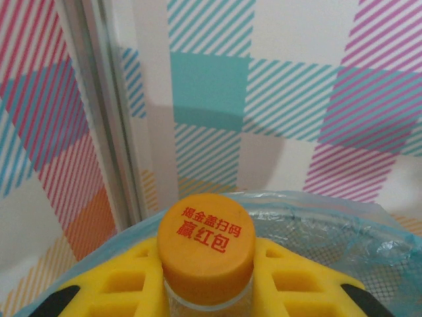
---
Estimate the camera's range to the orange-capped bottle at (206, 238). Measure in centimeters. 7.5
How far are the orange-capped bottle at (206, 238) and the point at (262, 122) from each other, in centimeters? 24.5
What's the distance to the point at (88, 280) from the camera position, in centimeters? 6.5
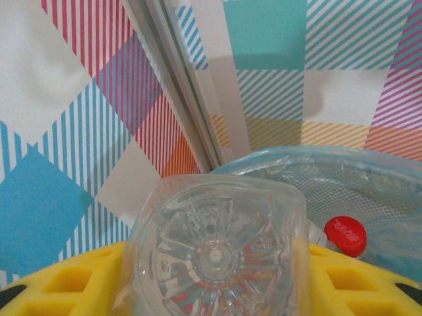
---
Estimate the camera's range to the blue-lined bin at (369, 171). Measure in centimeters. 18.6
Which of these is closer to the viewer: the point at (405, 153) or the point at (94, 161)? point at (94, 161)
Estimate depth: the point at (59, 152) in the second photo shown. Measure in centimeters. 23.1
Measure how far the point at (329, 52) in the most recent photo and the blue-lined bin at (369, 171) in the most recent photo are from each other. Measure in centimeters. 16.1
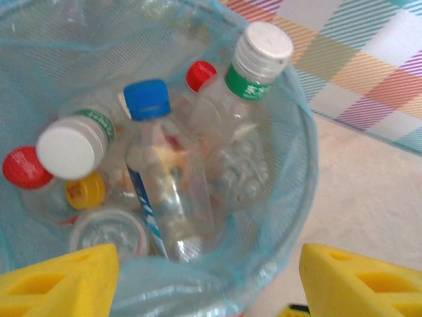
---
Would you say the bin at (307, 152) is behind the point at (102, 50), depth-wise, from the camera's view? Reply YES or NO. NO
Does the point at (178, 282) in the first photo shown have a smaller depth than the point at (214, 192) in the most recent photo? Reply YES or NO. YES
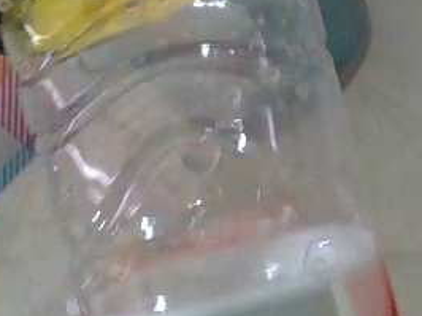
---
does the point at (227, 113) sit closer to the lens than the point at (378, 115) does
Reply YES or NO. YES
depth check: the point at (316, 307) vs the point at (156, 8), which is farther point at (156, 8)
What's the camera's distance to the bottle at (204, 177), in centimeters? 12.1
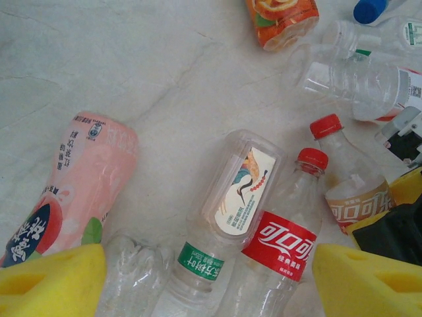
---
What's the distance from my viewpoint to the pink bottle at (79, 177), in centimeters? 19.5
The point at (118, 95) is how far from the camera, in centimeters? 26.4
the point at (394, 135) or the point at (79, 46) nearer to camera point at (394, 135)
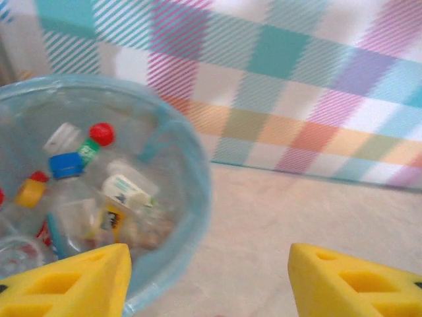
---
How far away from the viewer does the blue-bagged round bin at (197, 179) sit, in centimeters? 26.9
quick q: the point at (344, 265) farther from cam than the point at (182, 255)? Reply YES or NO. NO
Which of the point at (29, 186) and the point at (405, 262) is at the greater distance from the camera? point at (405, 262)
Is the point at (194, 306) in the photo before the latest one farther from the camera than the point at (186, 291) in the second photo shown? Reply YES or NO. YES
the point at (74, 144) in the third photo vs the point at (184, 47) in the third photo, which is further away point at (184, 47) in the third photo
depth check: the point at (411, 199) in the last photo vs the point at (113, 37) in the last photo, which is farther point at (411, 199) in the last photo
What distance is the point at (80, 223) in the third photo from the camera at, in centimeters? 19.6
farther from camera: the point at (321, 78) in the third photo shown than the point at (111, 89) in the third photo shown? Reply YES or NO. YES
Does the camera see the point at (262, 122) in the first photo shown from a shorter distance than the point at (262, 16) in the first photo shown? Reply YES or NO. NO
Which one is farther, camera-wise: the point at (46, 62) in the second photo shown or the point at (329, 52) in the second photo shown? point at (329, 52) in the second photo shown
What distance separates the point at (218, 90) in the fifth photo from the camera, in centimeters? 29.0
